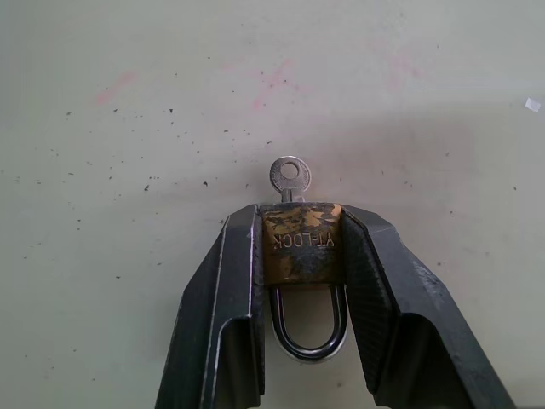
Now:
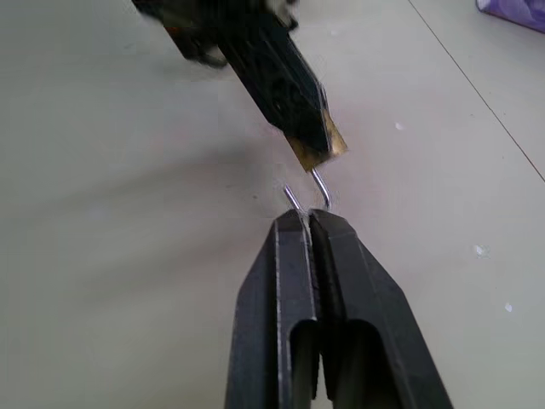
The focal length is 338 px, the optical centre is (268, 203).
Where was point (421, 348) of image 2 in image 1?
on the gripper
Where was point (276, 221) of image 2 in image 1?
on the gripper
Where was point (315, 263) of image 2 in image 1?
on the gripper
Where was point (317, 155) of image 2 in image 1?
moved
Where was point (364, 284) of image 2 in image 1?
on the gripper
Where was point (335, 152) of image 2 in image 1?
moved
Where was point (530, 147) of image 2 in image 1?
out of view
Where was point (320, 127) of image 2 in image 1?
moved
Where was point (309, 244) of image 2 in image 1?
on the gripper
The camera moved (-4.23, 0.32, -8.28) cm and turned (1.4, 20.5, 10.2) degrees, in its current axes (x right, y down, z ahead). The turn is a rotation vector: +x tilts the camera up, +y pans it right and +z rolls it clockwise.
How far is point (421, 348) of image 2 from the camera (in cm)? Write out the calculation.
In image 1: it moves with the camera, so can't triangulate
Estimated depth ≈ 5.8 cm
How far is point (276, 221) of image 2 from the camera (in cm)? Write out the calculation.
In image 1: it moves with the camera, so can't triangulate
Estimated depth ≈ 8.3 cm
